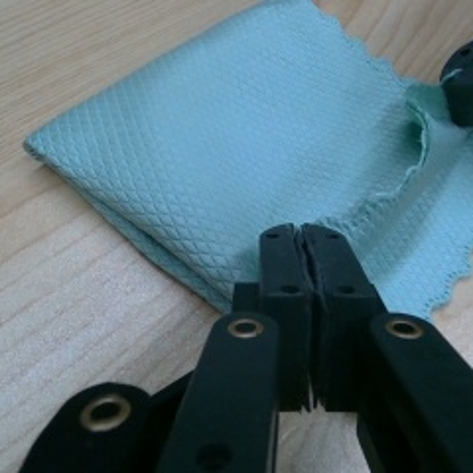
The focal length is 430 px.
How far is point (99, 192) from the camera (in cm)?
11.9
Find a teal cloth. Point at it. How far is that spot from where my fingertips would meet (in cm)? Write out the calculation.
Where the fingertips would meet: at (292, 265), depth ≈ 11.4 cm
Teal cloth: at (269, 131), depth ≈ 14.6 cm
Ahead = object depth − fingertip depth = 14.6 − 11.4 = 3.2 cm
Right of the fingertips ≈ -0.5 cm
Down from the fingertips ≈ -4.4 cm
Total distance = √(ahead² + right² + down²) = √(3.2² + (-0.5)² + (-4.4)²) = 5.5 cm
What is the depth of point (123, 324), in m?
0.11
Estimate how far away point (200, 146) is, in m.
0.13
